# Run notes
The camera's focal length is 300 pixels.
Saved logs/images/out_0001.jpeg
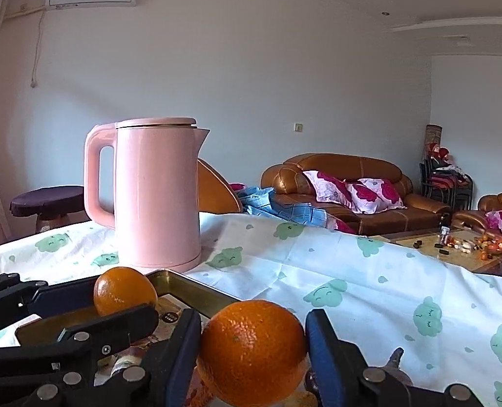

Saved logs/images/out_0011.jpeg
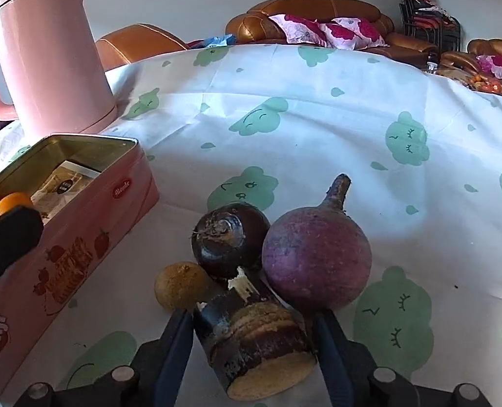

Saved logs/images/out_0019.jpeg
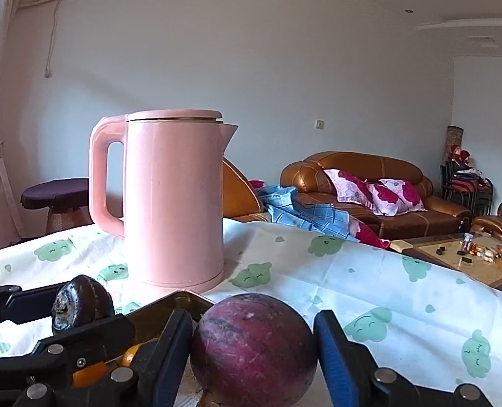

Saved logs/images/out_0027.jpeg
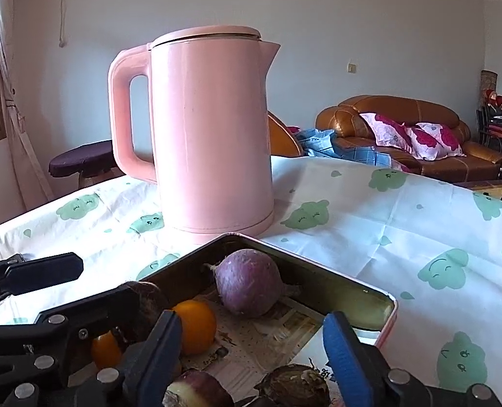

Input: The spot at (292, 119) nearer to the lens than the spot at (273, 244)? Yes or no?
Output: No
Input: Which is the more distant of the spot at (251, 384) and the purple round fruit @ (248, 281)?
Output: The purple round fruit @ (248, 281)
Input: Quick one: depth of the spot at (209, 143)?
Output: 0.29 metres
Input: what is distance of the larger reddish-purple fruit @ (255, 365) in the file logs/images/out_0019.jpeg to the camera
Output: 0.09 metres
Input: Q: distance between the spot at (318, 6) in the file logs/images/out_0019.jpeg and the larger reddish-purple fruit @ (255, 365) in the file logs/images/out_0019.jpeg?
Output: 3.36 metres
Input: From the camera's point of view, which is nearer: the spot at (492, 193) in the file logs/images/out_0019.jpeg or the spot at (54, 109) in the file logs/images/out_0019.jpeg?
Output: The spot at (54, 109) in the file logs/images/out_0019.jpeg
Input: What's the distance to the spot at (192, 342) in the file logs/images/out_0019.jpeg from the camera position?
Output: 0.10 metres
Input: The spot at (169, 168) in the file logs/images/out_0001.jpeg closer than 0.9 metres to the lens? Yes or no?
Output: Yes
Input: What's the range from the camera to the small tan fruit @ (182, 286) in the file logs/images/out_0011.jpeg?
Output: 0.13 metres
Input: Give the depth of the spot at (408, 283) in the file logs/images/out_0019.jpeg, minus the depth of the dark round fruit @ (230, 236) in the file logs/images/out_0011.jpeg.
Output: 0.19 metres
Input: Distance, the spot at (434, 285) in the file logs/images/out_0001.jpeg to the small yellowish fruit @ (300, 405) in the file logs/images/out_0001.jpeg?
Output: 0.28 metres
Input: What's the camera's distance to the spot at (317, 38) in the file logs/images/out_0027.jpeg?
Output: 2.40 metres
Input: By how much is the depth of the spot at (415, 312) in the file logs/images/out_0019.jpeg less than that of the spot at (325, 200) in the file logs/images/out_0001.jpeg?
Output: 2.13 metres
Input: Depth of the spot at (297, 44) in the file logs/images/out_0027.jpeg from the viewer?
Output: 2.37 metres
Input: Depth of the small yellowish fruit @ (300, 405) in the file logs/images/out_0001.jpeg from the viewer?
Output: 0.18 metres
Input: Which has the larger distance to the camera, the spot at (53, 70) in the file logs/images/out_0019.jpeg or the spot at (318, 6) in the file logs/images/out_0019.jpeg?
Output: The spot at (318, 6) in the file logs/images/out_0019.jpeg
